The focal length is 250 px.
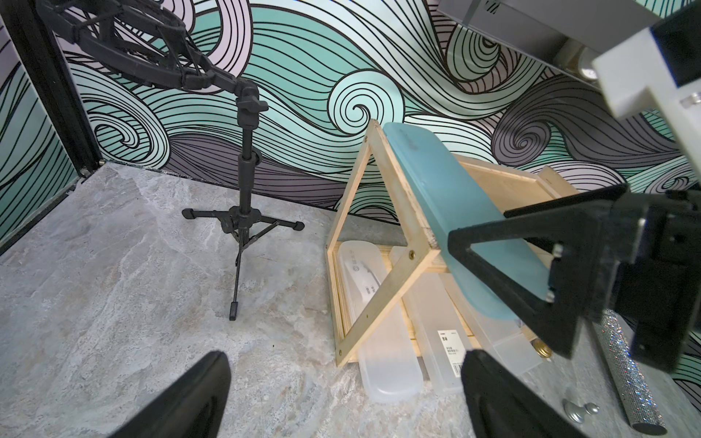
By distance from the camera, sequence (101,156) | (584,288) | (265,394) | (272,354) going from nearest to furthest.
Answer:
(584,288) < (265,394) < (272,354) < (101,156)

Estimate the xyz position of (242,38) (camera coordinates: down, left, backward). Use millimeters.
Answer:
(-244, 146, -346)

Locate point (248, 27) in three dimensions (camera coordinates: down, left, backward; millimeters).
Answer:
(-252, 135, -339)

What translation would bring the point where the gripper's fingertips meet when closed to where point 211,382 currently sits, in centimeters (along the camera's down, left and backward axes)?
(0.0, 4.5, 1.2)

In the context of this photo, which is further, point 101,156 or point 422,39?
point 101,156

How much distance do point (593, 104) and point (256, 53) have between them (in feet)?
1.856

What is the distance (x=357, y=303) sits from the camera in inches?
13.36

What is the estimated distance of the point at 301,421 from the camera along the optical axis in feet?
0.885

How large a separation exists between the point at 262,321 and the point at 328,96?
33.5cm

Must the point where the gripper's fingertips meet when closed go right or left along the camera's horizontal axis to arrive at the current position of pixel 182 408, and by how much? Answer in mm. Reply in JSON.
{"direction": "left", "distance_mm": 46}

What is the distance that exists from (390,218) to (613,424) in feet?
1.570

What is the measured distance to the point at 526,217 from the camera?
0.135 metres

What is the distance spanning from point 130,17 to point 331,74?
0.265m

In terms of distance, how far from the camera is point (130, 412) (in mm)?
234

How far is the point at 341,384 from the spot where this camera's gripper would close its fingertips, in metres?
0.251

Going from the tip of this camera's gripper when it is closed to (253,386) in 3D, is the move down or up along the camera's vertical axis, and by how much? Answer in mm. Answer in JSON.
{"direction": "down", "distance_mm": 122}

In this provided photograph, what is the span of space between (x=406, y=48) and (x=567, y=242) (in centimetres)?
34.7

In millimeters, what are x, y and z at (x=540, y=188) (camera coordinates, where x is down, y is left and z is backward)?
(-46, -282, -356)

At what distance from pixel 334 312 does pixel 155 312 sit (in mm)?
220

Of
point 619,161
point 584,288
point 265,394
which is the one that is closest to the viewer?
point 584,288

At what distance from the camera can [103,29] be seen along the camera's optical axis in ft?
0.532

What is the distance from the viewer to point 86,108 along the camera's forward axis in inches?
15.43

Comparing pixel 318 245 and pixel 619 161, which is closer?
pixel 318 245

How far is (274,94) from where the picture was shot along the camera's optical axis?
15.65 inches

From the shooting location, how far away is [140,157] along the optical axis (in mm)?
447

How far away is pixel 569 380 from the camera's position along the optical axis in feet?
1.359
